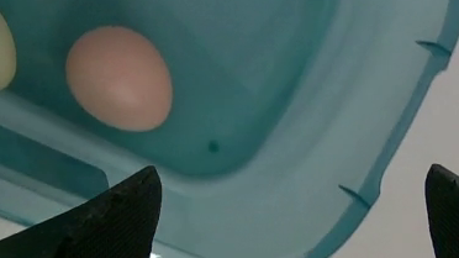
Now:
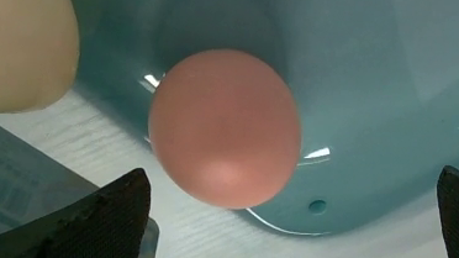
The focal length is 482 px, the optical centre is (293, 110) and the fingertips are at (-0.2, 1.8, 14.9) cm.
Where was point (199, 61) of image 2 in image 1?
[93, 34]
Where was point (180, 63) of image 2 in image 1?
[79, 39]
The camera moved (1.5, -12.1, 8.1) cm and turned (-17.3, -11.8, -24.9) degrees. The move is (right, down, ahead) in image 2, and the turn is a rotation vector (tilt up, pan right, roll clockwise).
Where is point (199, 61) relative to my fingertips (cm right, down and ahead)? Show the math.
Same point in image 1: (93, 34)
Lens distortion: small
With the camera's turn undone = (93, 34) rotated by (17.3, 11.8, 24.9) degrees = (268, -179)
Parallax in y = -179 - 61 = -240 px
Pixels from centre = -179 - 110 = -289 px
Depth = (focal length * move down - pixels from centre * move ahead) / parallax = (482 * (-12.1) - (-289) * 8.1) / (-240) = (-5832.2 - (-2340.9)) / (-240) = -3491.3 / (-240) = 14.5 cm
Right of the camera = (x - centre x) * depth / focal length = (199 - 293) * 14.5 / 482 = -2.8 cm
Down from the camera = (y - centre y) * depth / focal length = (61 - 110) * 14.5 / 482 = -1.5 cm
From the fingertips = (right, down, depth) - fingertips = (-2.8, -1.5, 14.5) - (-0.2, 1.8, 14.9) = (-2.6, -3.3, -0.4) cm
Would the fingertips close on that exact spot? no
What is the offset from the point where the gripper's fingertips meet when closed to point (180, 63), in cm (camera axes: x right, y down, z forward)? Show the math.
Same point in image 1: (79, 39)
Lens distortion: small
With the camera's turn undone = (79, 39) rotated by (17.3, 11.8, 24.9) degrees = (253, -179)
Parallax in y = -179 - 63 = -242 px
Pixels from centre = -179 - 110 = -289 px
Depth = (focal length * move down - pixels from centre * move ahead) / parallax = (482 * (-12.1) - (-289) * 8.1) / (-242) = (-5832.2 - (-2340.9)) / (-242) = -3491.3 / (-242) = 14.4 cm
Right of the camera = (x - centre x) * depth / focal length = (180 - 293) * 14.4 / 482 = -3.4 cm
Down from the camera = (y - centre y) * depth / focal length = (63 - 110) * 14.4 / 482 = -1.4 cm
From the fingertips = (right, down, depth) - fingertips = (-3.4, -1.4, 14.4) - (-0.2, 1.8, 14.9) = (-3.2, -3.2, -0.5) cm
Would the fingertips close on that exact spot? no
